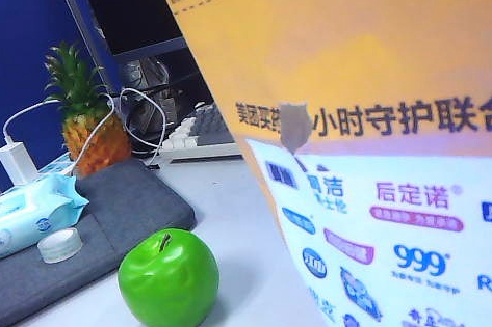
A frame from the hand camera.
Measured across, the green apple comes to 8 centimetres.
